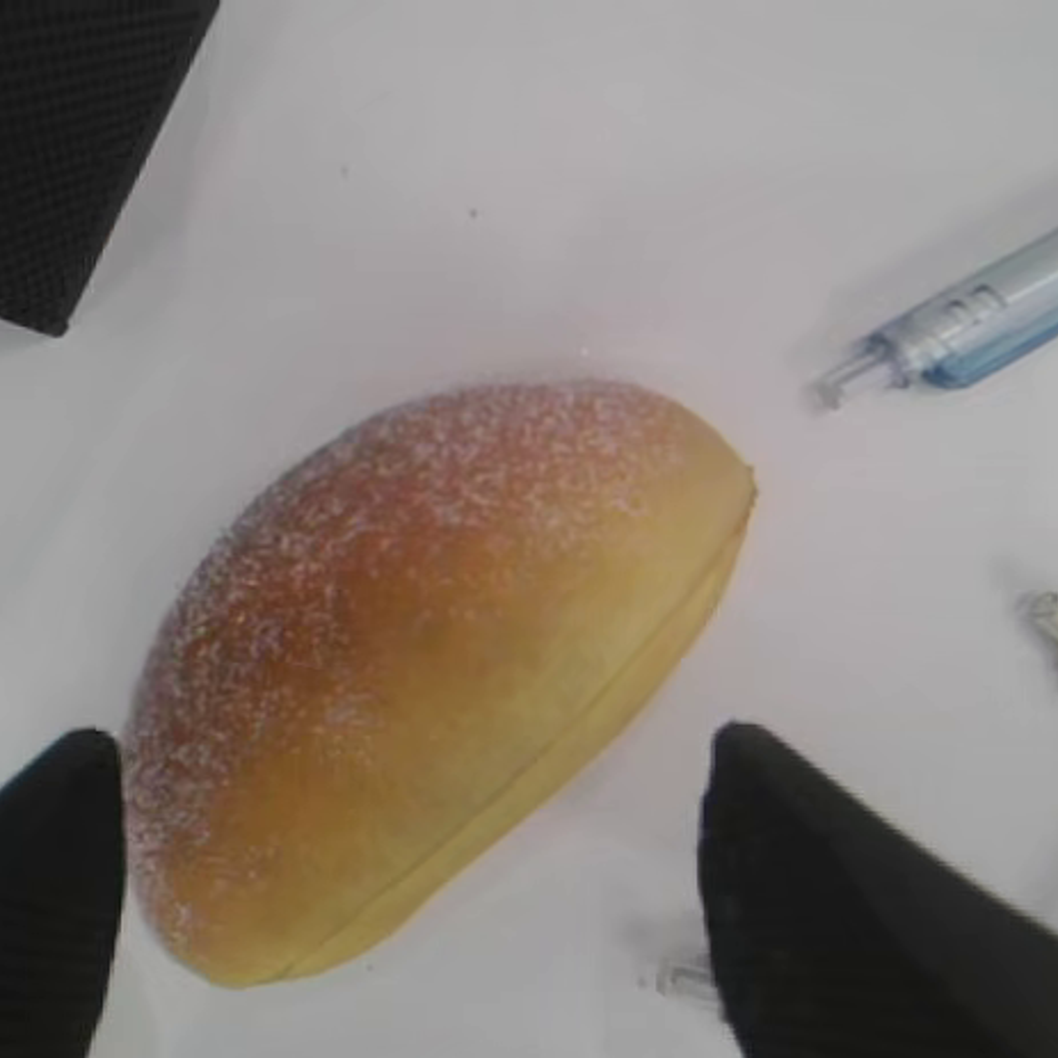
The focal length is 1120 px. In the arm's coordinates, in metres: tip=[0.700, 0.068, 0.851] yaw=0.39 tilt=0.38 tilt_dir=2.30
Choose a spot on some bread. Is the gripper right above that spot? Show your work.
Bread: at (437, 663)
Where the gripper would land: (434, 755)
Error right in the image ≈ 0.000 m
Error up in the image ≈ 0.012 m
Image right, in the arm's axes = (cos(yaw), sin(yaw)) = (cos(0.39), sin(0.39)) = (0.925, 0.380)
Image up, in the arm's axes = (-sin(yaw), cos(yaw)) = (-0.380, 0.925)
Move = error right × image right + error up × image up = 0.000 × (0.925, 0.380) + 0.012 × (-0.380, 0.925) = (-0.005, 0.011) m
New position = tip + move = (0.700, 0.068) + (-0.005, 0.011) = (0.695, 0.079) m
Length of the move = √((-0.005)² + 0.011²) = 0.012 m
Lined up (within 0.02 m)? 0.012 < 0.02, so yes
